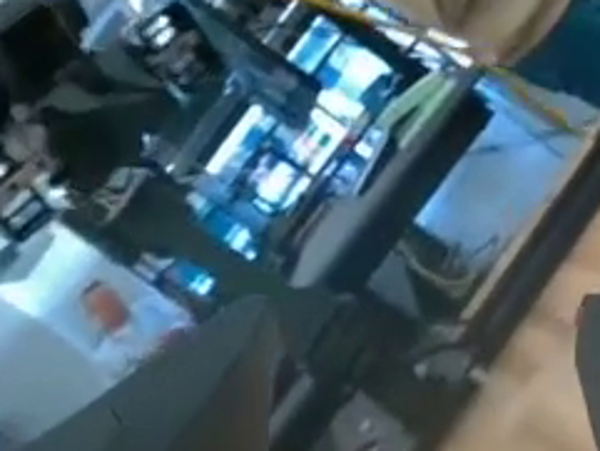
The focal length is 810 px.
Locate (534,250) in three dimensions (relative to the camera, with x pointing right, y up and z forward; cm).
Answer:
(23.1, -2.4, 78.1)

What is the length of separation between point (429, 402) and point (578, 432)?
0.771ft

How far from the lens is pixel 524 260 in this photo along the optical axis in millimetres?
790

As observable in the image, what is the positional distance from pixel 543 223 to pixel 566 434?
0.981 feet

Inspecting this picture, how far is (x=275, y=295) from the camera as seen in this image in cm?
76.3

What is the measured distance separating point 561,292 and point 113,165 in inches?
16.69

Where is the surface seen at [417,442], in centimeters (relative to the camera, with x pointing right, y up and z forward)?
(11.1, -20.1, 75.8)

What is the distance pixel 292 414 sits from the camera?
1133 mm

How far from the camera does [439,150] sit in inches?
42.07

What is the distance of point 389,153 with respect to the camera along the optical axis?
1.143 metres

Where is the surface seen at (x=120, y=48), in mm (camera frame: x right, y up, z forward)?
(-110, 111, 509)

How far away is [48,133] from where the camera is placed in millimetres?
488

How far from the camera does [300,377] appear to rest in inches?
45.61

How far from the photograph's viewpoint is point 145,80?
19.16 inches

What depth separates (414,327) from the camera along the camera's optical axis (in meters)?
0.806
